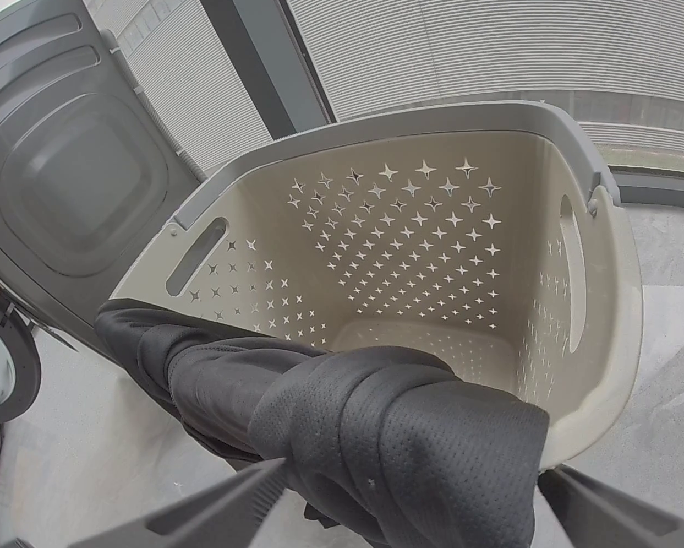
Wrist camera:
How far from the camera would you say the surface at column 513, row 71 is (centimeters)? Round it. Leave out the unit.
47
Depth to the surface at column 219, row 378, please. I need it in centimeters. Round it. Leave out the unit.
16
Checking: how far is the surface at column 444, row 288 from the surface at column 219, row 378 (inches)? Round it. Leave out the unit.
13
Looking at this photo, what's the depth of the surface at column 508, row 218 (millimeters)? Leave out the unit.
252
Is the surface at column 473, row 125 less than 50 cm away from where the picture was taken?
yes
